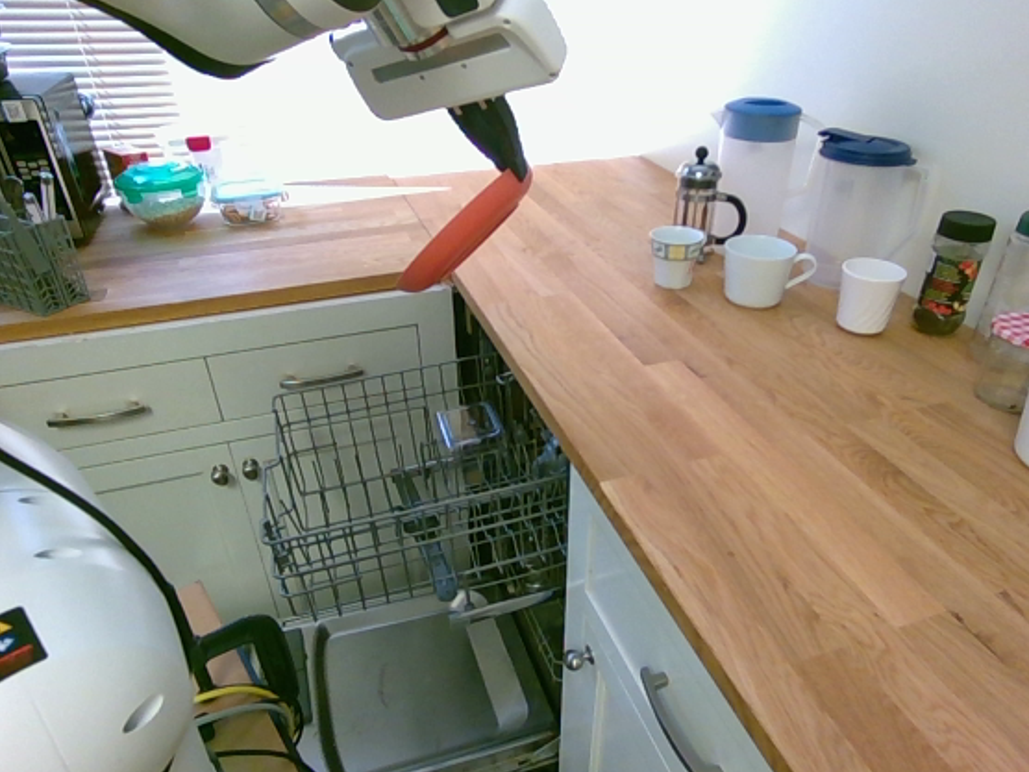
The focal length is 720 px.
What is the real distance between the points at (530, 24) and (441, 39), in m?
0.078
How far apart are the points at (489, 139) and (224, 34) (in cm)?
25.0
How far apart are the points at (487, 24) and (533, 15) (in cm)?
3.6
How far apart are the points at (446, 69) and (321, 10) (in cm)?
16.5
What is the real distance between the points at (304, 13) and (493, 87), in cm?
18.5
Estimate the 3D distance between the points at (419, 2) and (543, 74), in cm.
10.8
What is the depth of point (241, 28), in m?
0.483
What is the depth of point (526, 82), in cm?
59.3
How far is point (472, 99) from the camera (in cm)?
63.0
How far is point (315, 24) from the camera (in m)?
0.477
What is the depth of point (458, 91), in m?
0.627
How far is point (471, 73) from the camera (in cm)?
60.5
